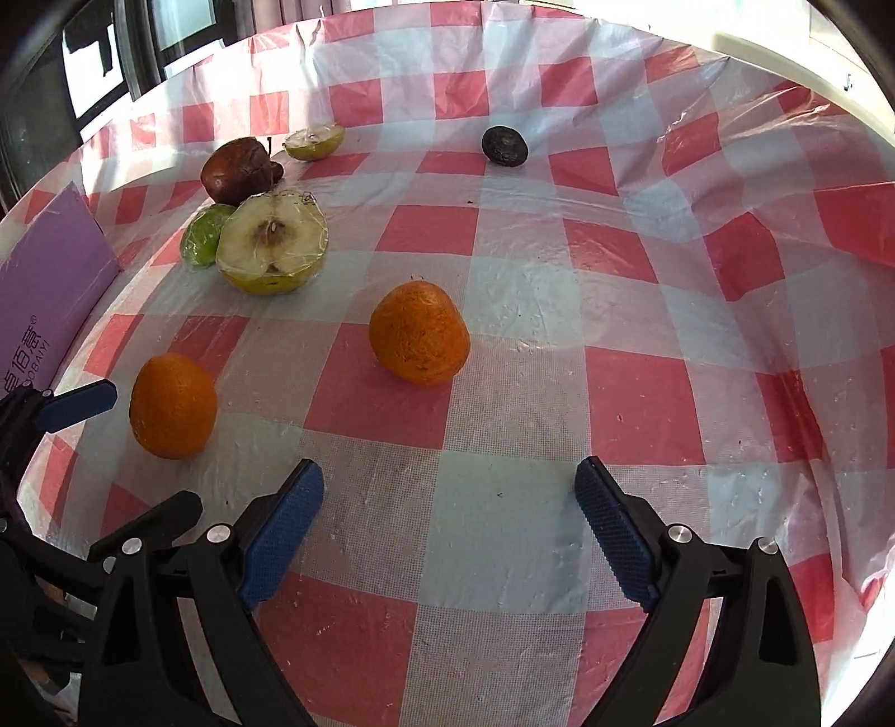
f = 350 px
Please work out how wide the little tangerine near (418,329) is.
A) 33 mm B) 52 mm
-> A
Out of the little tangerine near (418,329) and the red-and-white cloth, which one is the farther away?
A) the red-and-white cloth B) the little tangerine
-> A
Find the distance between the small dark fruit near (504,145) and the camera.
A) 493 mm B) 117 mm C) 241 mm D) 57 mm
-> C
